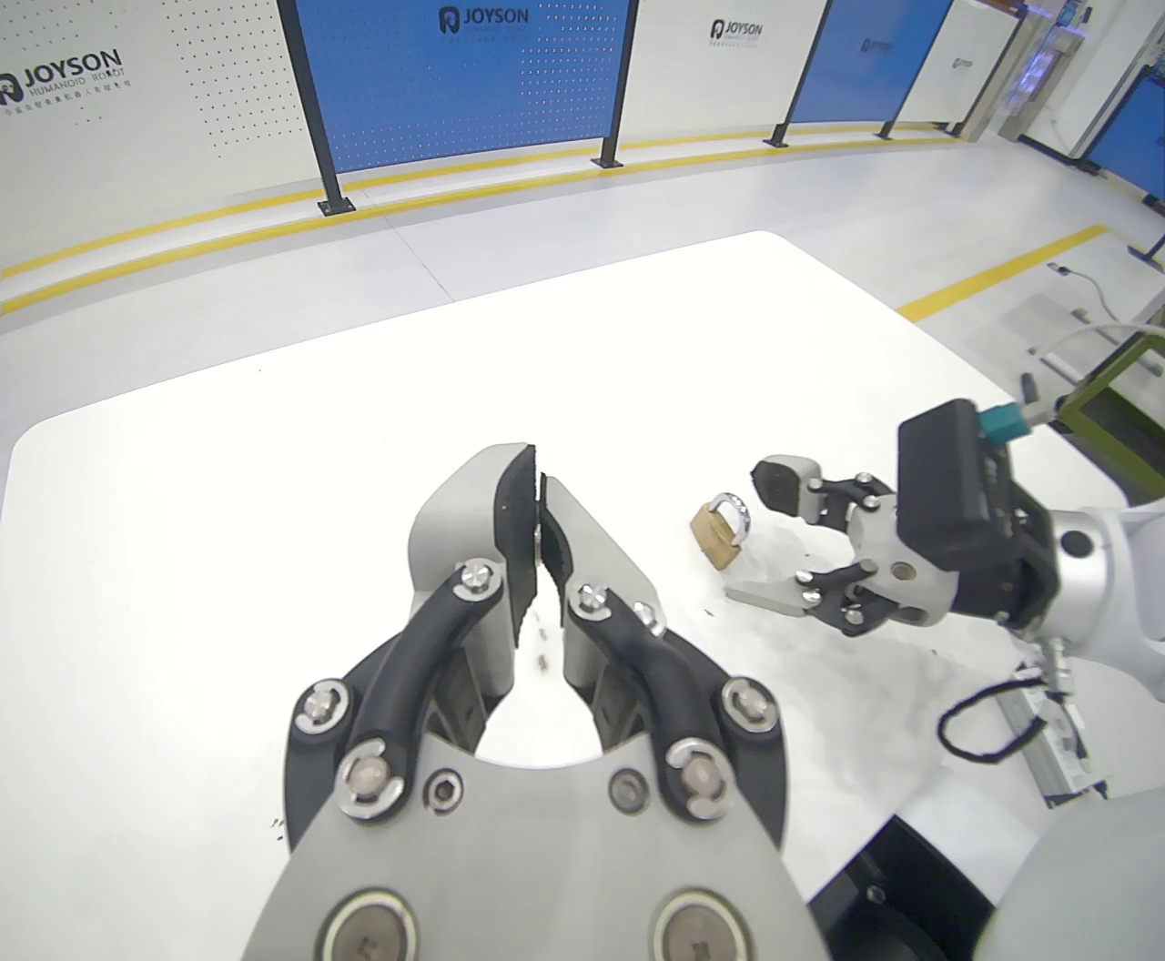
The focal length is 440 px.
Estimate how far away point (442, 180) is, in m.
2.027
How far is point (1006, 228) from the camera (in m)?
2.443
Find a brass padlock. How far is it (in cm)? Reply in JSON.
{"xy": [717, 539], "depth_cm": 33.1}
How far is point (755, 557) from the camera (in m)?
0.351
